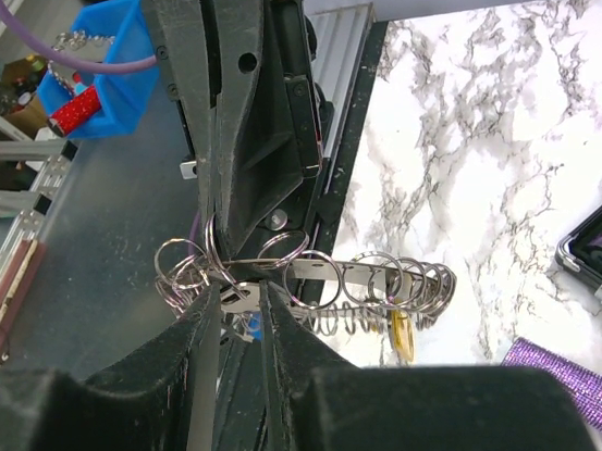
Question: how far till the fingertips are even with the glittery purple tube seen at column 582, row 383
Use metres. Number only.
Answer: 0.042

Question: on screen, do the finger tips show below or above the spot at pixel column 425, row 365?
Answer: above

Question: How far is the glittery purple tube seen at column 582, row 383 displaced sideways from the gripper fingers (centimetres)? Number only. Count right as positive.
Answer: 25.8

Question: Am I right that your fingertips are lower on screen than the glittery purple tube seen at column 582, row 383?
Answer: no

